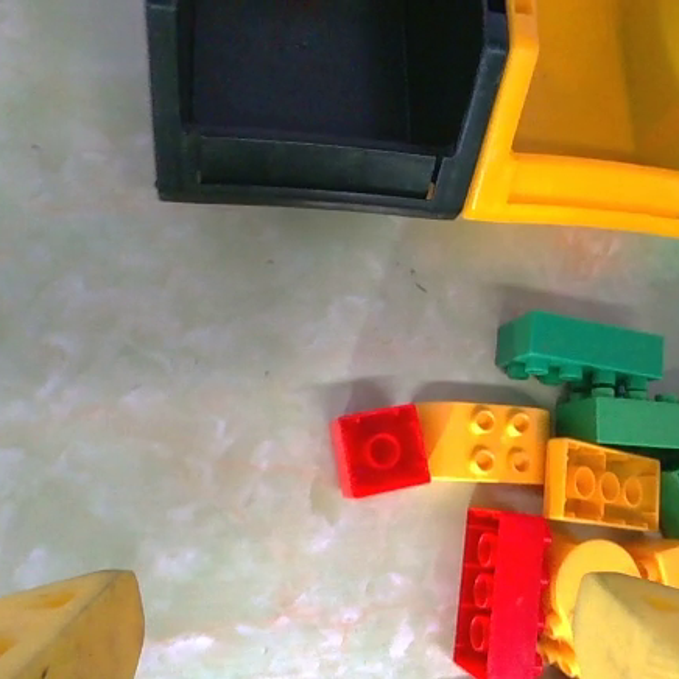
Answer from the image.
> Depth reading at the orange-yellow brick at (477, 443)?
approximately 25 centimetres
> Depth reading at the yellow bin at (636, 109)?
approximately 31 centimetres
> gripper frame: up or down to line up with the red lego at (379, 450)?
down
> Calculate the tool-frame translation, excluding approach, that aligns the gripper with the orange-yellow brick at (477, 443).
right: 5 centimetres; down: 7 centimetres
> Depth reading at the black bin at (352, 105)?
approximately 28 centimetres
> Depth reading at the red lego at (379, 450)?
approximately 24 centimetres
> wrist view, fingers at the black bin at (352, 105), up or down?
up
